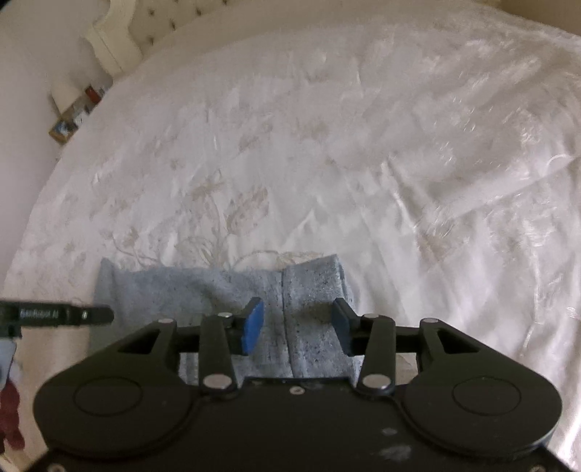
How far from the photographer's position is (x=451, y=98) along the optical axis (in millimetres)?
282

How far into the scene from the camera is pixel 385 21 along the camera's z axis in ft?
1.703

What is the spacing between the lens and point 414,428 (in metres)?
0.041

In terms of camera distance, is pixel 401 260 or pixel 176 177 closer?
pixel 401 260

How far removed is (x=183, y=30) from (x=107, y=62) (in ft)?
1.932

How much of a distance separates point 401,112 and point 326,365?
0.997 ft

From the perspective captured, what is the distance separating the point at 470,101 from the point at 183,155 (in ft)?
1.372

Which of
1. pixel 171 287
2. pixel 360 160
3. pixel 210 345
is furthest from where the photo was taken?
pixel 360 160

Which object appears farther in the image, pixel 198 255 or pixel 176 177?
pixel 176 177

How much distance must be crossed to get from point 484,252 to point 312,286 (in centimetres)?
14.5

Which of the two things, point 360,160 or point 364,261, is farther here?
point 360,160

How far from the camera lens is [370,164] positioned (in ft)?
0.857

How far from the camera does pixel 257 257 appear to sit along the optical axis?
0.786 ft

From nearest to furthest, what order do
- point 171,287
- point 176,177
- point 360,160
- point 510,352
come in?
point 510,352 < point 171,287 < point 360,160 < point 176,177

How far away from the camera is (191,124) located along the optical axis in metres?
0.424

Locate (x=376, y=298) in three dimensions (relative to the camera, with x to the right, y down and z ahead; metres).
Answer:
(0.060, 0.038, 0.192)

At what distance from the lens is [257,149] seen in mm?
323

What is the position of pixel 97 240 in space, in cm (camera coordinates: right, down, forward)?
(-30.1, -1.0, 33.1)

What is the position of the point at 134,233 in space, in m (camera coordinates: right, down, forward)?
(-0.211, -0.018, 0.308)

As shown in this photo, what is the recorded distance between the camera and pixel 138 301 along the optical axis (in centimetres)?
22.3

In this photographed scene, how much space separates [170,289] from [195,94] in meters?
0.495

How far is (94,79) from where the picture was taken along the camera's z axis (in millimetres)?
1287

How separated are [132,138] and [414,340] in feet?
2.107
